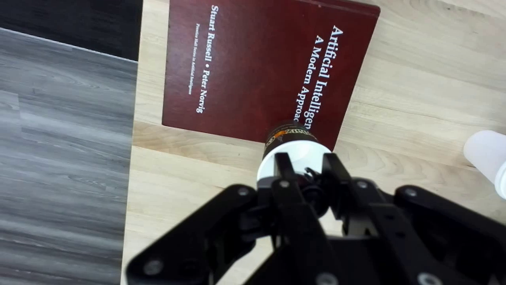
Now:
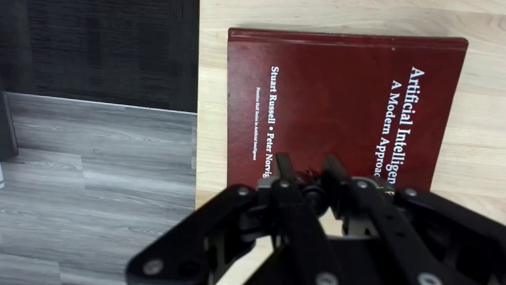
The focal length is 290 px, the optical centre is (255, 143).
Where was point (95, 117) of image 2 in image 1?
[37, 54]
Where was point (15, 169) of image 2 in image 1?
out of view
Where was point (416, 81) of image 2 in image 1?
[335, 39]
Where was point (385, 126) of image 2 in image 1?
[306, 77]
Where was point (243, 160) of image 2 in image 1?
[179, 94]
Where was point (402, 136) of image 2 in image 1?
[320, 87]
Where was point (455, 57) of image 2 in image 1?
[368, 22]
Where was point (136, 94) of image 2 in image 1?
[85, 35]
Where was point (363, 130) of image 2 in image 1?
[288, 78]
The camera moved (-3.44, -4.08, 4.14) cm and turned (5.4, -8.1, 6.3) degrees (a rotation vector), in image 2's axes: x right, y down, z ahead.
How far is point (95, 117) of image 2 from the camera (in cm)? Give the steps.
In image 1: (37, 54)
Lens distortion: small
Corrected for the turn = (37, 54) rotated by (-5.4, 8.1, -6.3) degrees = (93, 109)
Disparity in y = 109 - 117 = -8 px, too small to triangulate
Depth ~ 131.8 cm
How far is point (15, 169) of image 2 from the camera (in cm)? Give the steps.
In image 1: out of view, so can't triangulate
Depth ~ 144.4 cm
